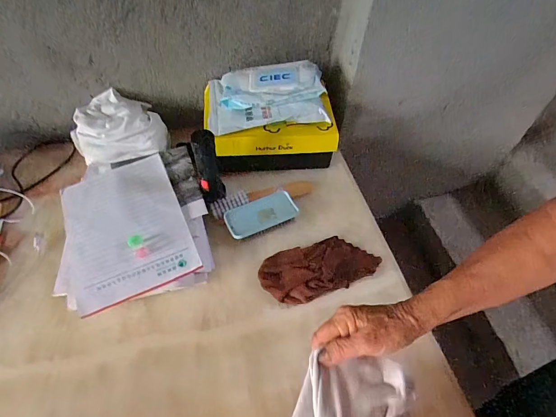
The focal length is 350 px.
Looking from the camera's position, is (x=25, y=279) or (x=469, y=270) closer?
(x=469, y=270)

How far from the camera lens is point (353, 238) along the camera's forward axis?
63.8 centimetres

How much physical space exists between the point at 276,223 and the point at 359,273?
6.63 inches

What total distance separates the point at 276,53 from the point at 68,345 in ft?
2.18

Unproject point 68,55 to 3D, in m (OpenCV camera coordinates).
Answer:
(-0.389, -0.284, 0.646)

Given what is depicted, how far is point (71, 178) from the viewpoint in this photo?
718 mm

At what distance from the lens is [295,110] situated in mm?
645

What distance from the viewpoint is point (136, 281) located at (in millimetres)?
532

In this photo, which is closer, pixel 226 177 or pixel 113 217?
pixel 113 217

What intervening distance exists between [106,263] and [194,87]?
1.303 feet

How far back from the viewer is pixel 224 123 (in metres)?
0.65

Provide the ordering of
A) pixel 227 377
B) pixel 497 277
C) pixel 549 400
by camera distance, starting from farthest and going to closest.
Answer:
pixel 549 400 → pixel 227 377 → pixel 497 277

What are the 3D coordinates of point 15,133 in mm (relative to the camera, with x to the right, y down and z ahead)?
(-532, -151, 705)

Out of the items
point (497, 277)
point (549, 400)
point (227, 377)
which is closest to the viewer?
point (497, 277)

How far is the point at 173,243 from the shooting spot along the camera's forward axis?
56.5cm

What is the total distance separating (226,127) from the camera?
25.57 inches

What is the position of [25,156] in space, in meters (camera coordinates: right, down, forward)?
(-0.524, -0.108, 0.720)

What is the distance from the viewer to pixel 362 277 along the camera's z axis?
58.9 cm

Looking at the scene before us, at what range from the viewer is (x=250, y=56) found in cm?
75.4

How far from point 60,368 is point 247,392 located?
0.879ft

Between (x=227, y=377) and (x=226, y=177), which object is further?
(x=226, y=177)

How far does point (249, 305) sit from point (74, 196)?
1.219 feet

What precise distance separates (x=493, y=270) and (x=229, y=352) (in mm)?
364
